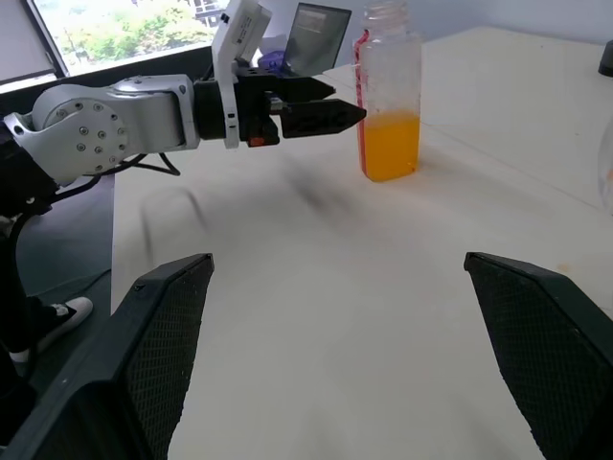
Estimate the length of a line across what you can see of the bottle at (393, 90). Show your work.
Physical size ≈ 5.6 cm
Opposite edges: (356, 90), (420, 90)
Apparent size = 420 − 356 = 64 px
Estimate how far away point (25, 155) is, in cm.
25.8
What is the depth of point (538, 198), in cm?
31.4
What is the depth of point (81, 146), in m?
0.28
